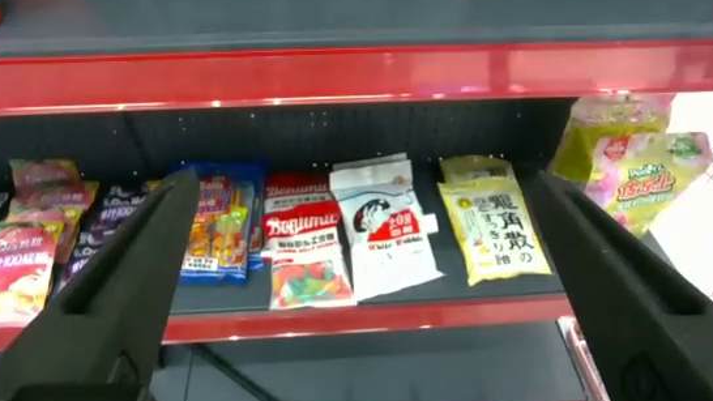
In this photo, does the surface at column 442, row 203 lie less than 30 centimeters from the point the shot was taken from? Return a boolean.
false
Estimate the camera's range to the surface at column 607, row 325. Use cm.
9.4 centimeters
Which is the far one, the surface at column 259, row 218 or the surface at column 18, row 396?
the surface at column 259, row 218
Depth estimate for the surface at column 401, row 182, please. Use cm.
71.7 centimeters
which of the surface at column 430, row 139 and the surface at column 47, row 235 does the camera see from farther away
the surface at column 430, row 139
